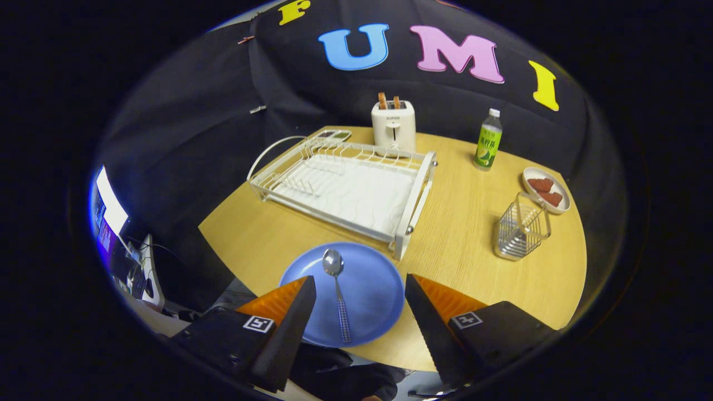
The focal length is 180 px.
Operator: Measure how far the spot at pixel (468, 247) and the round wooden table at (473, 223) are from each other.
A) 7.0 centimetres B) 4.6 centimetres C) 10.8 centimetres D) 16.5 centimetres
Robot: A
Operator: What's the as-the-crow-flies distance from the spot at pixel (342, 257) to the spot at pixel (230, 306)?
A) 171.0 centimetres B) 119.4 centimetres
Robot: B
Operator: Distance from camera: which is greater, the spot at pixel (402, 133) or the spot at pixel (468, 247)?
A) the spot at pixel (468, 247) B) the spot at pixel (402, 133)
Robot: B
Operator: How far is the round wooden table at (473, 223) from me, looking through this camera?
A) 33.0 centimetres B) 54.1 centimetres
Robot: A
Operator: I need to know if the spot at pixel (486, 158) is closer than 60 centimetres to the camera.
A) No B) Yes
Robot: B
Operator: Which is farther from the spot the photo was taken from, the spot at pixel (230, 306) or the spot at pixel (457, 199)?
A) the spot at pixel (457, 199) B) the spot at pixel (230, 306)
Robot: B
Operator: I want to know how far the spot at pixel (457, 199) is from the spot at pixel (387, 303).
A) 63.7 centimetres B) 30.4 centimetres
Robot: B
